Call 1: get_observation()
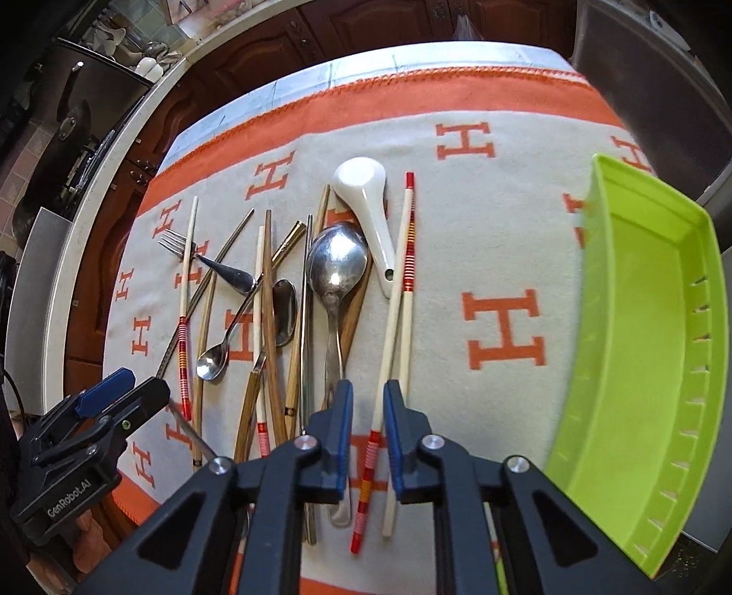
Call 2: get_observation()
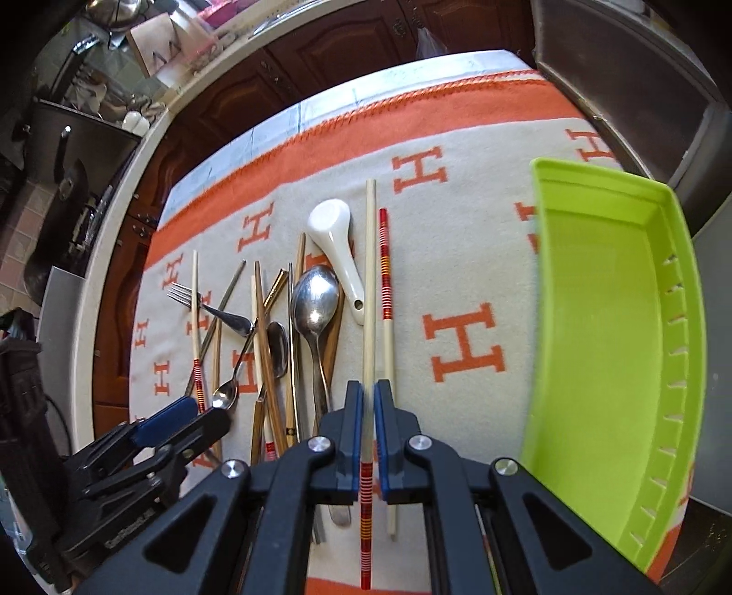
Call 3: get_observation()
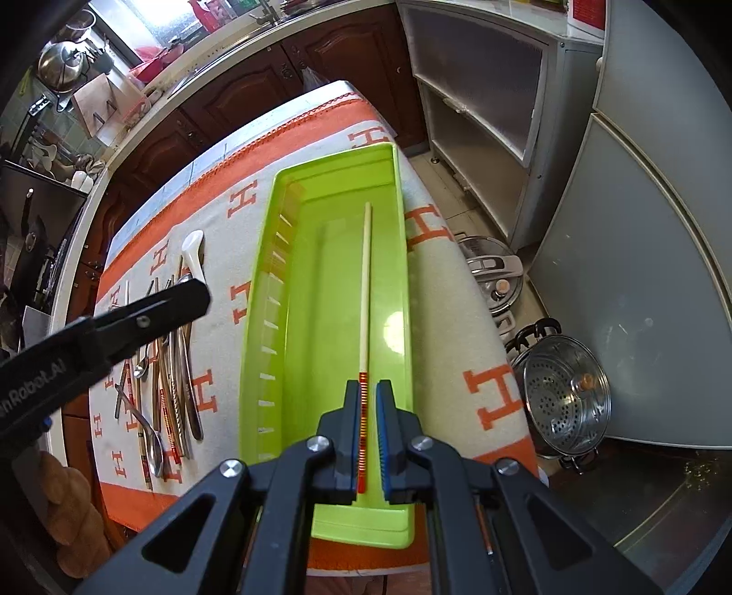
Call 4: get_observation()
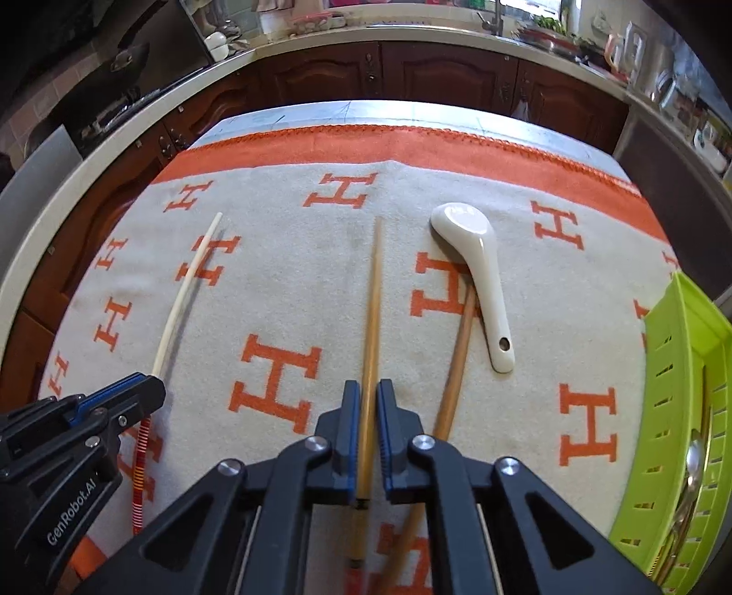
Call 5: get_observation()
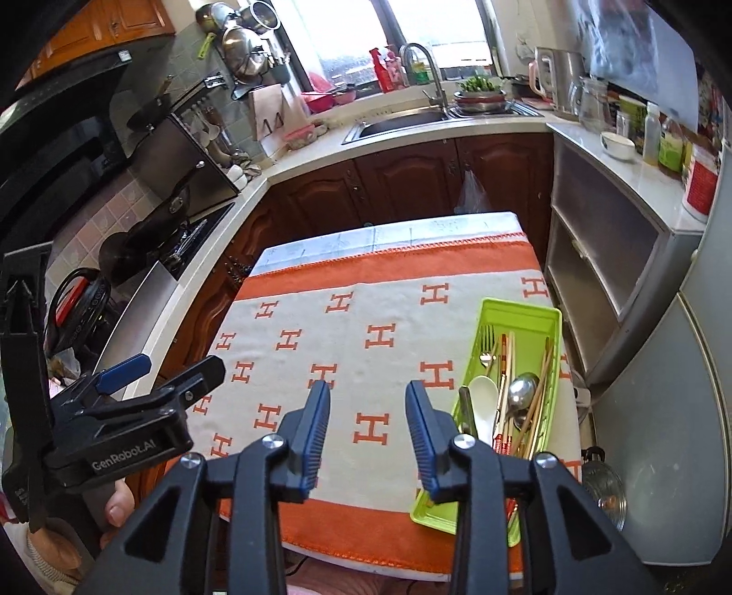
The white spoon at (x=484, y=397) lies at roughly 30 cm from the camera.
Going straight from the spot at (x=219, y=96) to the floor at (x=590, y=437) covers 193 cm.
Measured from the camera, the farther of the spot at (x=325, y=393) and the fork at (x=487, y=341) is the fork at (x=487, y=341).
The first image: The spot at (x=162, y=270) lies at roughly 25 cm from the camera.
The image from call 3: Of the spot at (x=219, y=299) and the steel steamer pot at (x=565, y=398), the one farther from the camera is the steel steamer pot at (x=565, y=398).
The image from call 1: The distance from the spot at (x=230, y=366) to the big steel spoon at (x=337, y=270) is 11 cm.
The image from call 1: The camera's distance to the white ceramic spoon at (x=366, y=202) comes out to 17 cm.
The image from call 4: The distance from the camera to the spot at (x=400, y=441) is 8 cm.
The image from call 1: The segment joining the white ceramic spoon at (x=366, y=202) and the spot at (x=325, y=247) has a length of 4 cm.
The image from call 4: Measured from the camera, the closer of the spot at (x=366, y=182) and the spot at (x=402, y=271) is the spot at (x=402, y=271).
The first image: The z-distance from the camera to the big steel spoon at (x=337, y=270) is 17 cm.
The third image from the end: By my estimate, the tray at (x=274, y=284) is 22 cm from the camera.
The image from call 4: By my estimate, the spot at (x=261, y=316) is 15 cm from the camera.
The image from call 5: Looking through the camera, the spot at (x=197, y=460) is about 7 cm away.
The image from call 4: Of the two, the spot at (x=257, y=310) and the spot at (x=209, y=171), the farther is the spot at (x=209, y=171).
